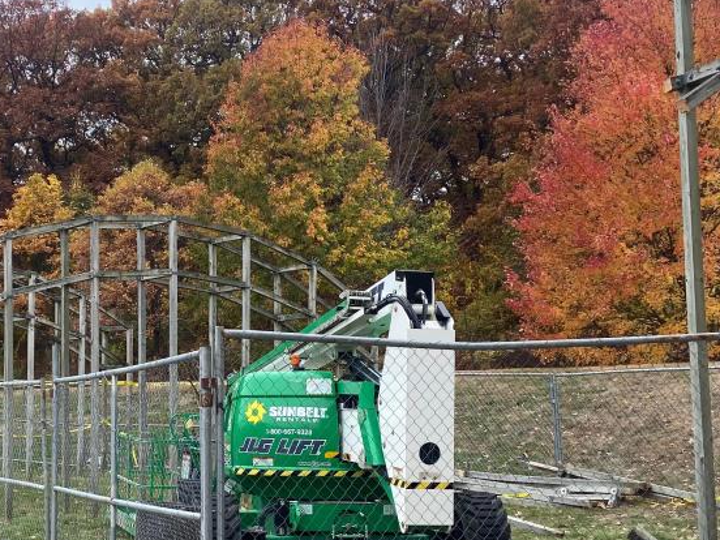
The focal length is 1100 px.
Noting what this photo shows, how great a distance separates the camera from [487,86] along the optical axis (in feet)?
135

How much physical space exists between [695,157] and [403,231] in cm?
2198

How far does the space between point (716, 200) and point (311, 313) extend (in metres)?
8.67

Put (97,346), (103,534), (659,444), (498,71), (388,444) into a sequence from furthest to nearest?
(498,71)
(659,444)
(97,346)
(103,534)
(388,444)

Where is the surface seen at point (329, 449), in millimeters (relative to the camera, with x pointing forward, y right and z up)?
(8771, -249, -1444)

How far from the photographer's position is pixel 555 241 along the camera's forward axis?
24.5m

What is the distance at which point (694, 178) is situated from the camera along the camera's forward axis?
8.82 metres

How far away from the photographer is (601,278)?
22.9 m

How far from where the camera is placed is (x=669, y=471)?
1871 cm

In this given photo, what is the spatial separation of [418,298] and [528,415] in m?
14.6

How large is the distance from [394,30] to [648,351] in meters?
20.5

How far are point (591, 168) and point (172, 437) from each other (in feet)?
51.8

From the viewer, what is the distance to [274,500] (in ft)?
28.5

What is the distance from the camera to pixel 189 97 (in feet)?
145

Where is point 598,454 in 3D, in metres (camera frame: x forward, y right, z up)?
(20.12, 4.24, -3.34)

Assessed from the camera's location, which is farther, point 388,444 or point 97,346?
point 97,346

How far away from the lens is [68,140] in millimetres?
45588

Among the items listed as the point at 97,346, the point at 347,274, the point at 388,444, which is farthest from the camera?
the point at 347,274

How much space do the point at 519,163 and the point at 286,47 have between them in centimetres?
884

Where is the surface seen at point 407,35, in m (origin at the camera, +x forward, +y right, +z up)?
(42.85, 1.71, 8.82)

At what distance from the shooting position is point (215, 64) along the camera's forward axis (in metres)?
45.8

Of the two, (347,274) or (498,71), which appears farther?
(498,71)

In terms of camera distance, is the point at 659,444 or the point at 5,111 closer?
the point at 659,444
